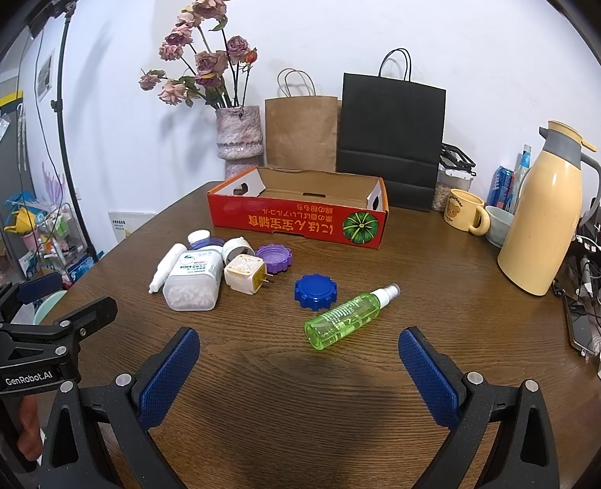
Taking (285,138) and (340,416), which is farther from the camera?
(285,138)

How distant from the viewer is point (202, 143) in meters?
0.72

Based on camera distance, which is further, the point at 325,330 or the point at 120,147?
the point at 120,147

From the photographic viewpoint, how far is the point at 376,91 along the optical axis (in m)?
0.45

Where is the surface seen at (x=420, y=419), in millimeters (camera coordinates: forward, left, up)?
(151, -108, -154)

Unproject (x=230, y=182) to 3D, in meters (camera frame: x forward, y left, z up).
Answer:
(0.493, 0.151, 0.136)

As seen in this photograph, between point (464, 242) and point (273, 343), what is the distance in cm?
43.9

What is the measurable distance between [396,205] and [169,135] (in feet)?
2.62

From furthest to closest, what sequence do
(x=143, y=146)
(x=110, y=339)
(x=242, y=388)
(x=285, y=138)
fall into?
(x=143, y=146) > (x=285, y=138) > (x=110, y=339) > (x=242, y=388)

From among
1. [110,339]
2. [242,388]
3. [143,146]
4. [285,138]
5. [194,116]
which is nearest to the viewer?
[242,388]

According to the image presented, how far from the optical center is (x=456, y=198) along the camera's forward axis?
1.514 feet

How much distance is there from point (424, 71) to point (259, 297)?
688mm

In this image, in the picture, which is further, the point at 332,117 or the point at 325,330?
the point at 332,117

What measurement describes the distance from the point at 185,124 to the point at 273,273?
685mm

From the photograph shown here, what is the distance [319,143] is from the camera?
582 mm

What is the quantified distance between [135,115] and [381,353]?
1.09 meters

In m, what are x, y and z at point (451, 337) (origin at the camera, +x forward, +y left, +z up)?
(0.228, -0.181, -0.108)

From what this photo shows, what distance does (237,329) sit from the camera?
24.7 cm

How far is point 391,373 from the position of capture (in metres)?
0.20

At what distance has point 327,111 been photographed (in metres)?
0.55

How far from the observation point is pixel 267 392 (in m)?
0.18

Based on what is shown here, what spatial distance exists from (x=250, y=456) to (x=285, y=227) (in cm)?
34.7

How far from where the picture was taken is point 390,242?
1.365 ft
